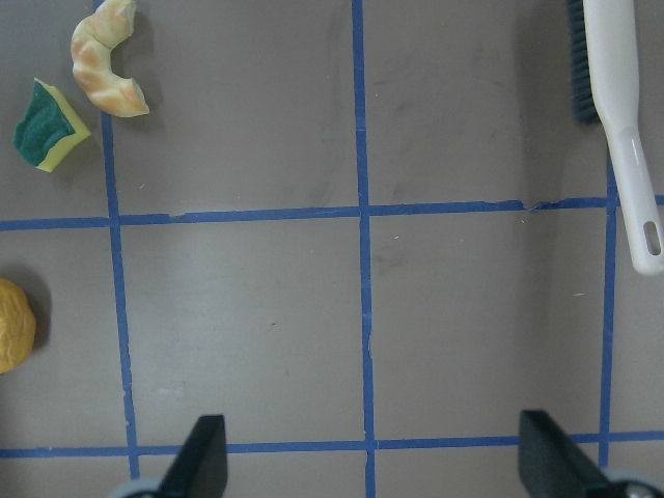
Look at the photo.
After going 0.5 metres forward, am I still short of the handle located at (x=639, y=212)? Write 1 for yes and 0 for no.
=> 0
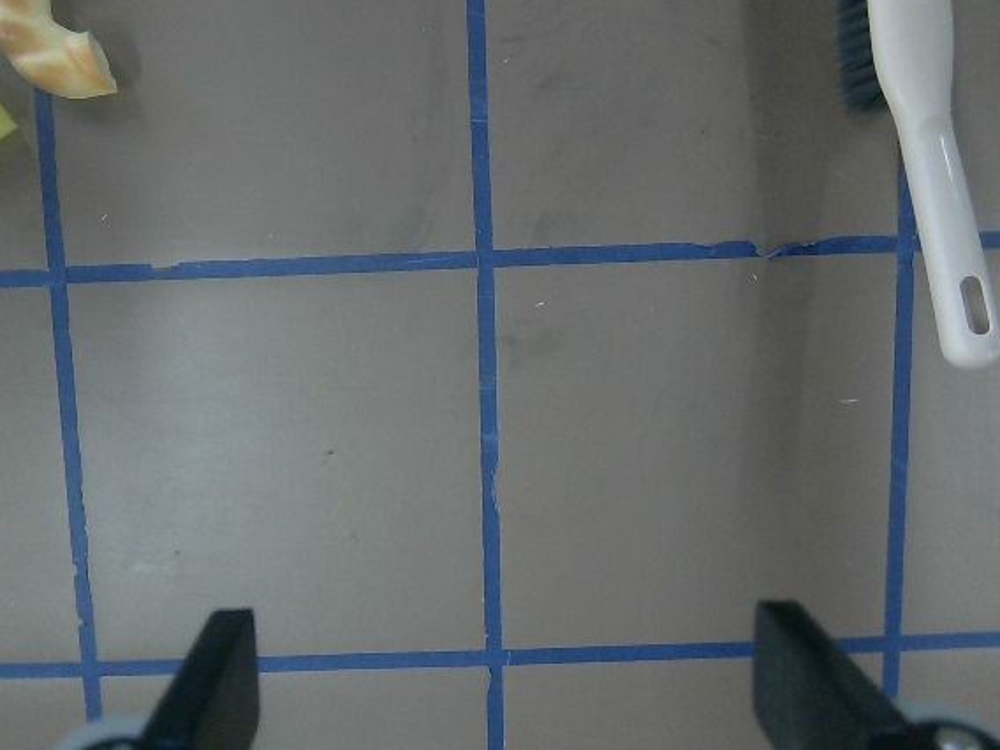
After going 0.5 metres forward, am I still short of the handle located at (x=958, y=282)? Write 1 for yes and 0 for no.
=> 0
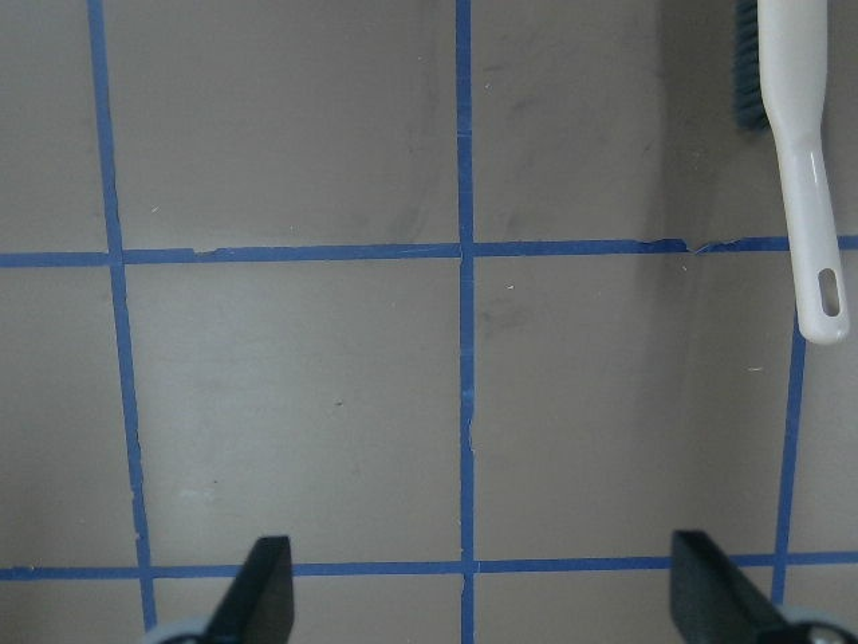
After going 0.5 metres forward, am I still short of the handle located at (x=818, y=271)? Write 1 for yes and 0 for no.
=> 0
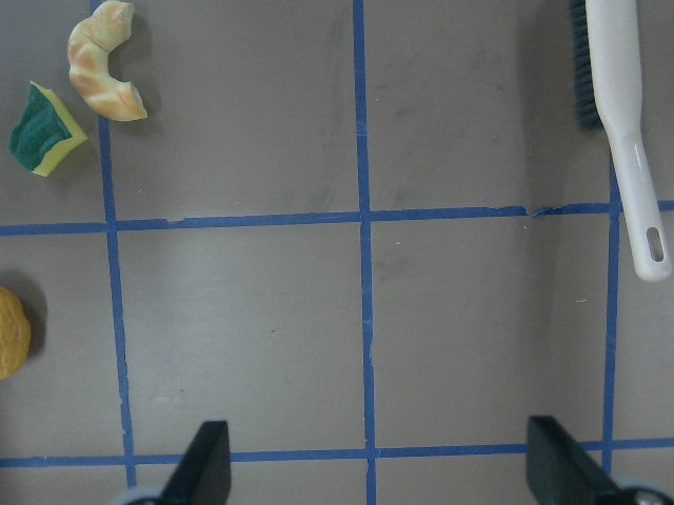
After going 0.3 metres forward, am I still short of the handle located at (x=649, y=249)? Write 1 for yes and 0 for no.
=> 0
